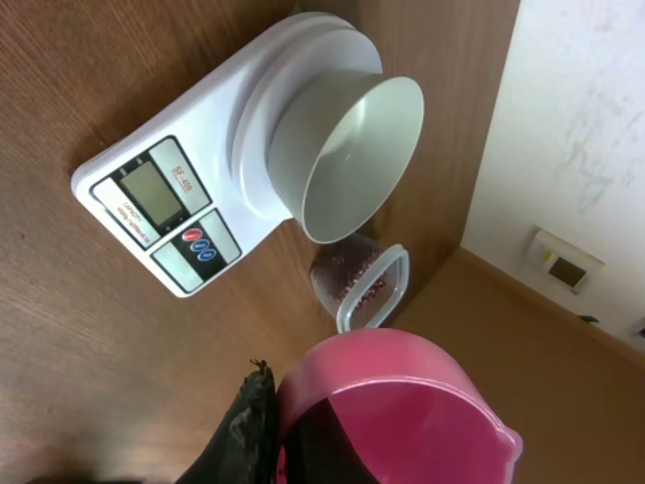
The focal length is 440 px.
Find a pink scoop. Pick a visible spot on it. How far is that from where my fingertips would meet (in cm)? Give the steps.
Where the fingertips would meet: at (286, 397), depth: about 9.5 cm
Pink scoop: at (429, 436), depth: about 9.0 cm
Forward = object depth - fingertip depth = 9.0 - 9.5 = -0.5 cm
Right of the fingertips: about 3.0 cm
Down from the fingertips: about 0.6 cm
Total distance = sqrt(forward^2 + right^2 + down^2) = sqrt((-0.5)^2 + 3.0^2 + 0.6^2) = 3.1 cm
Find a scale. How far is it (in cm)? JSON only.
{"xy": [175, 188], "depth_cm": 27.0}
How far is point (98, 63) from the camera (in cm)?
21.4
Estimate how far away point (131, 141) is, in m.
0.233
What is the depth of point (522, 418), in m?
0.897
